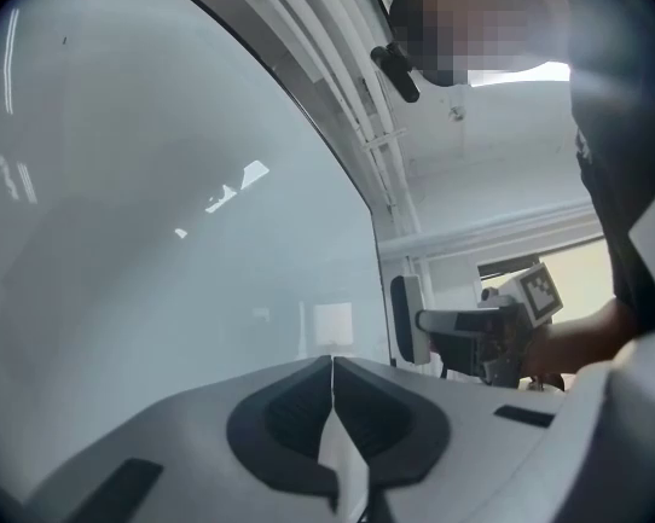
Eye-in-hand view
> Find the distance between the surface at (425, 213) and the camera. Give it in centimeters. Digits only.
220.1
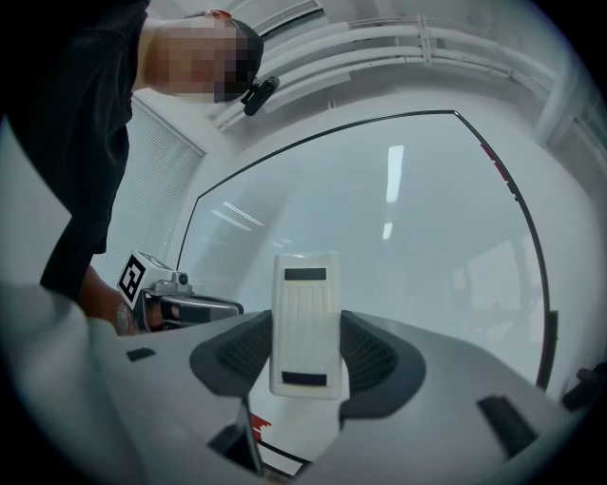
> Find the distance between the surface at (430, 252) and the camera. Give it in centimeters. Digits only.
19.9
